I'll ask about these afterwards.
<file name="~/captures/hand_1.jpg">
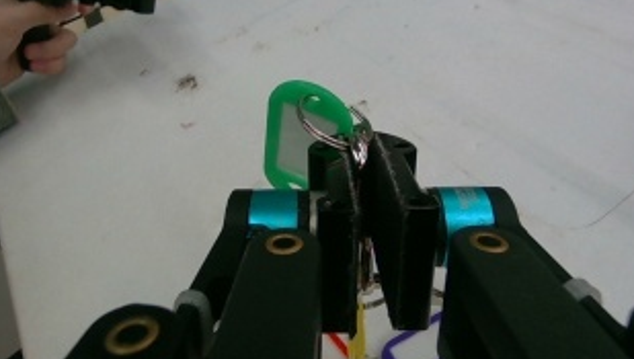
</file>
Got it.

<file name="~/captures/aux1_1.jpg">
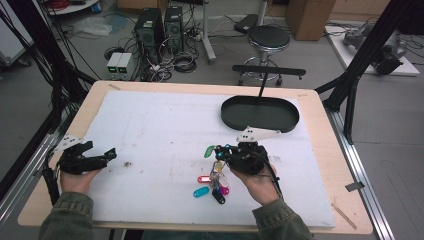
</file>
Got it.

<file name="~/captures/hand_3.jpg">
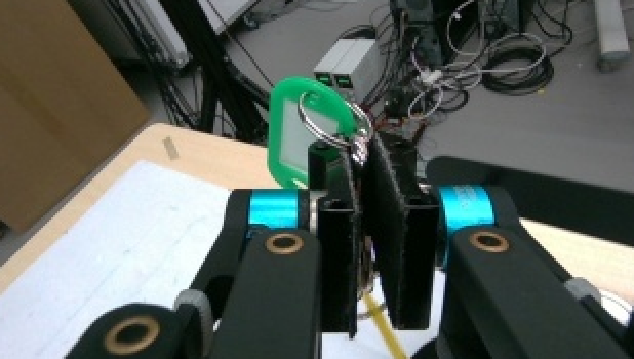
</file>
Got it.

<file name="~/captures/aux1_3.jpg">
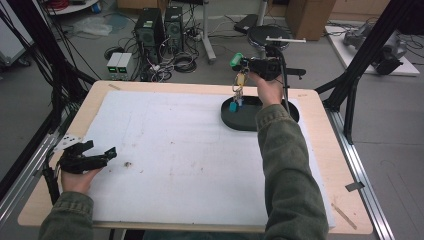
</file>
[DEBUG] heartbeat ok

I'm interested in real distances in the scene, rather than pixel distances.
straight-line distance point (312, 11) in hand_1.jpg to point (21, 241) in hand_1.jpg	0.310 metres
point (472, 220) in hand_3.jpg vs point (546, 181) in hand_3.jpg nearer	Point (472, 220) in hand_3.jpg
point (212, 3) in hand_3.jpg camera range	2.131 metres
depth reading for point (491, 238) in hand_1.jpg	0.072 metres
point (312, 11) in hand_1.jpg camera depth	0.425 metres
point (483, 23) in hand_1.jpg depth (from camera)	0.371 metres
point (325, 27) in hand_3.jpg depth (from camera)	2.084 metres
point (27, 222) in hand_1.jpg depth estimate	0.303 metres
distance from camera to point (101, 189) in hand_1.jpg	0.313 metres
